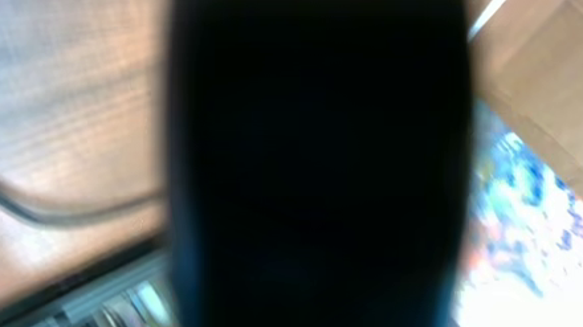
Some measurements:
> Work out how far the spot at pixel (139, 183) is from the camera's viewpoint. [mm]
Around 271 mm.
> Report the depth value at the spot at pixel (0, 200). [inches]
Around 7.9 in.
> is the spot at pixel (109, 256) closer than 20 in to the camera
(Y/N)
Y.
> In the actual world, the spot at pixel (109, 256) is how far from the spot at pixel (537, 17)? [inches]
Around 25.9 in.
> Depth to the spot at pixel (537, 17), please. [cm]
Around 63.8 cm.
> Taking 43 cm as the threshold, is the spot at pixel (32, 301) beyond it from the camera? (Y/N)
N.
